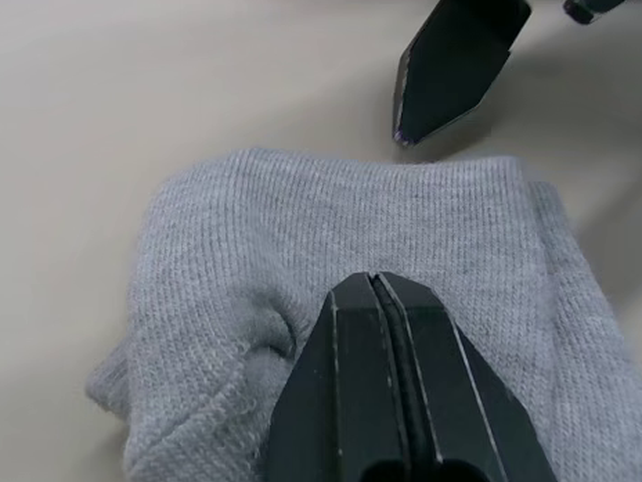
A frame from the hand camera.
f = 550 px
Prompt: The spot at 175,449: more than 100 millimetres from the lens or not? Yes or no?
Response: No

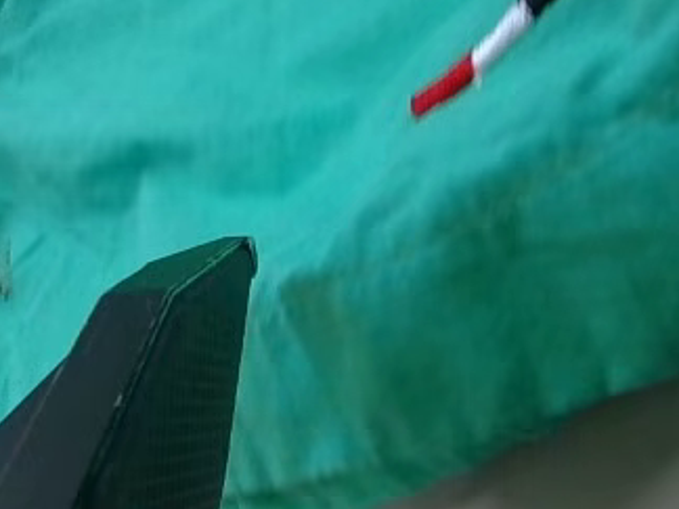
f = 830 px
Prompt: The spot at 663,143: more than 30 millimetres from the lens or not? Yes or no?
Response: Yes

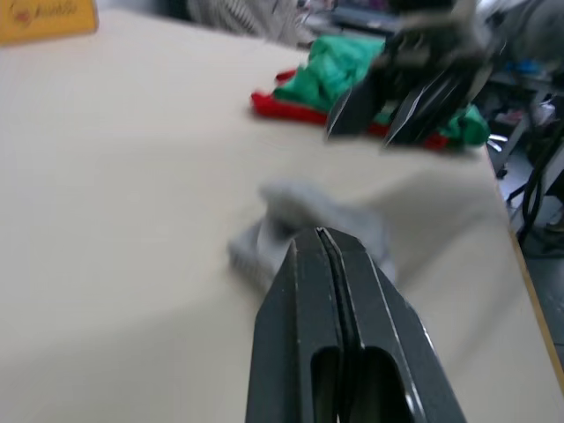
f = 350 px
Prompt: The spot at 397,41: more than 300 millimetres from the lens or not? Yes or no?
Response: No

